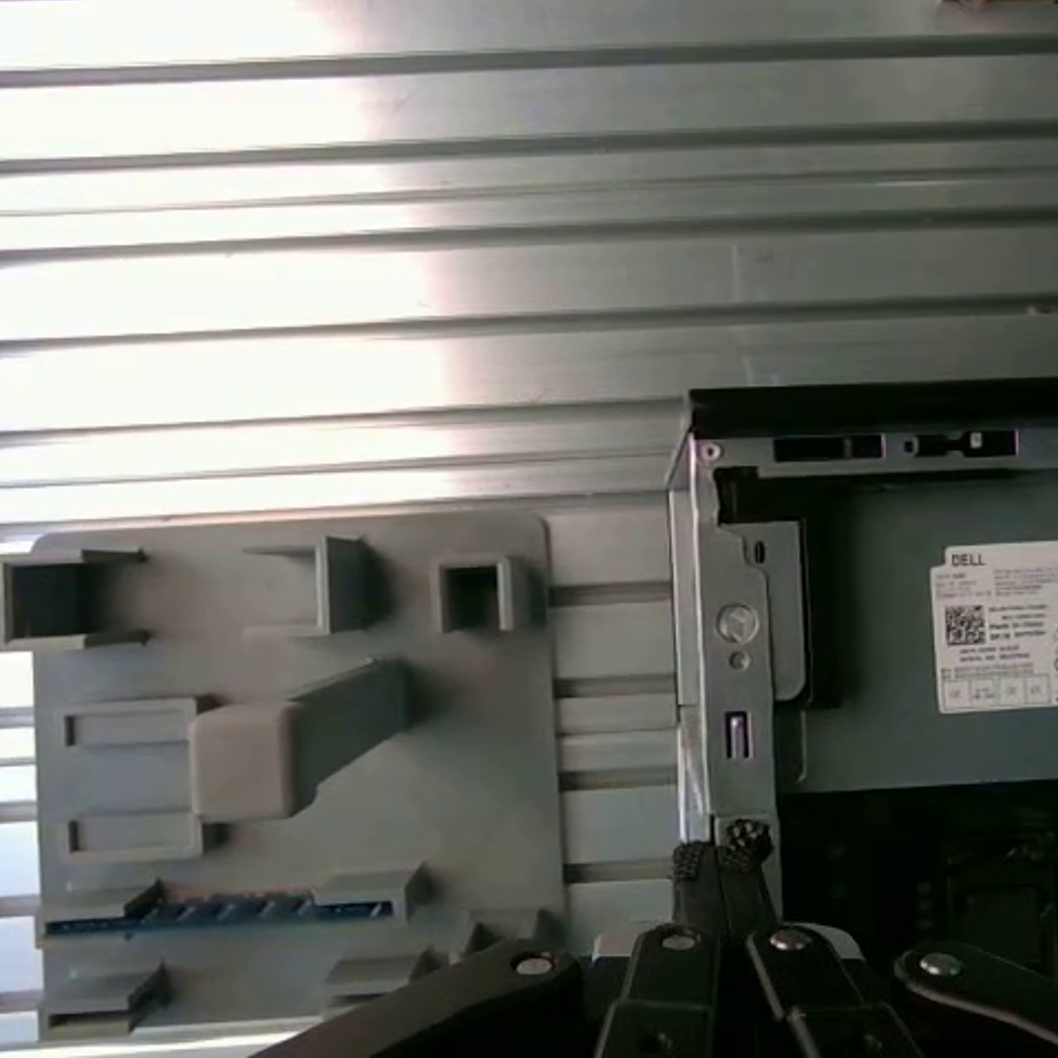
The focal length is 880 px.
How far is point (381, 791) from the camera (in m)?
0.368
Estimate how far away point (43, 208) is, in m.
0.381
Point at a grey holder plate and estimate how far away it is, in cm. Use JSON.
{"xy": [478, 727], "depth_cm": 37.1}
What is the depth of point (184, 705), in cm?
35.5
